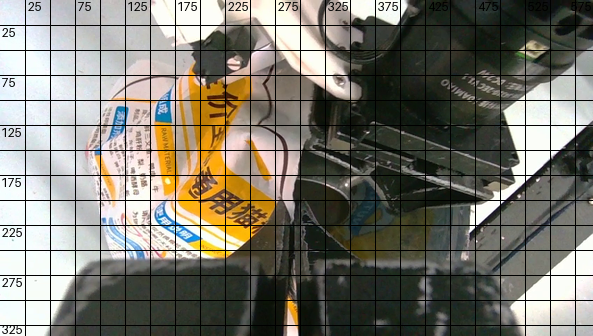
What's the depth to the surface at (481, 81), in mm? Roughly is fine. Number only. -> 103
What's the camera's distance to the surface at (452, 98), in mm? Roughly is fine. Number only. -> 112
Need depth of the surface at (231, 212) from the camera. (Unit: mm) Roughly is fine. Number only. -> 160
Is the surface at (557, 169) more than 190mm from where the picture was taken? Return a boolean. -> true
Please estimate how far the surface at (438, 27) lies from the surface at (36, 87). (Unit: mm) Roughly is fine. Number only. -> 436
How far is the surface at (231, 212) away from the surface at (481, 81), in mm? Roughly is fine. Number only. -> 127
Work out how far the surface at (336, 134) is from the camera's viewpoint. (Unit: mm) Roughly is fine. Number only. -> 114
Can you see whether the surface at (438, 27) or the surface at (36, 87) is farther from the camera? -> surface at (36, 87)
